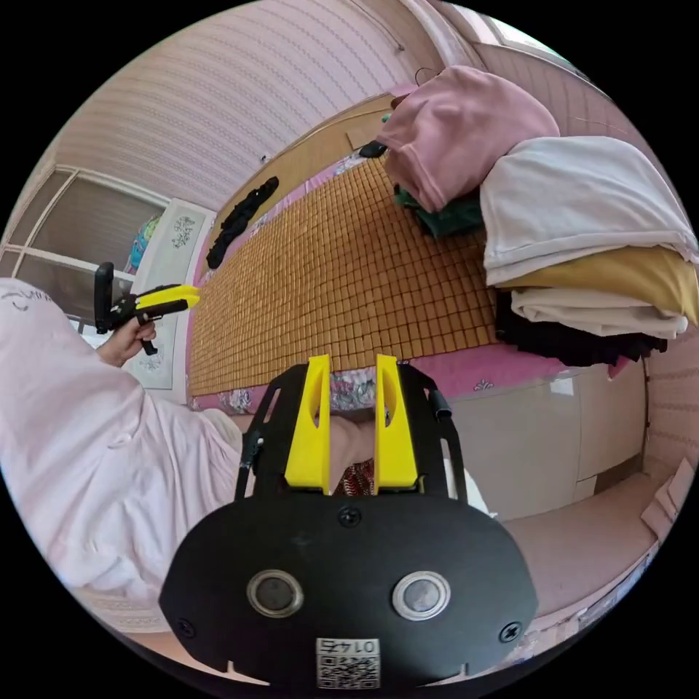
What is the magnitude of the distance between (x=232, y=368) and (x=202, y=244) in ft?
5.026

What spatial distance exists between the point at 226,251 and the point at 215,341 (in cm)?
67.0

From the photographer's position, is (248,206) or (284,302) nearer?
(284,302)

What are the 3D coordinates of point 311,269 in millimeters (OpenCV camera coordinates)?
(-146, -307, 680)

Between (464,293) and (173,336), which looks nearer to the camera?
(464,293)

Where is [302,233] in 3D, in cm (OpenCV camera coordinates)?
(-20.5, -50.6, 73.9)

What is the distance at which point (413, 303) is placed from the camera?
0.489m

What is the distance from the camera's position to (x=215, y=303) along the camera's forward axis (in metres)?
1.083

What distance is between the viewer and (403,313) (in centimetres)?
49.9

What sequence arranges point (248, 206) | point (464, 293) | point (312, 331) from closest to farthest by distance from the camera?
point (464, 293)
point (312, 331)
point (248, 206)

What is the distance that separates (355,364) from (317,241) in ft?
1.605

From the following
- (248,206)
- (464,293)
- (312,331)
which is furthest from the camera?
(248,206)

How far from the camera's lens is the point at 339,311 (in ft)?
1.957

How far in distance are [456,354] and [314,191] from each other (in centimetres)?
92.5

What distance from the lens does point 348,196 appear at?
0.639 meters

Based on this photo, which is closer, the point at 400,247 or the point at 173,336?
the point at 400,247

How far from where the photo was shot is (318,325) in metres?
0.630

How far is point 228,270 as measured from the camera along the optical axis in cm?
106.4

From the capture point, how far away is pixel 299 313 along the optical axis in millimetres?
678

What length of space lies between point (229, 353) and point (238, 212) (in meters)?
0.975

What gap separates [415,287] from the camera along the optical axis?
1.606 feet

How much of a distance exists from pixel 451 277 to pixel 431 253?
0.091 m

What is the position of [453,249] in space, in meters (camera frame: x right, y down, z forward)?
(0.263, -0.274, 0.443)
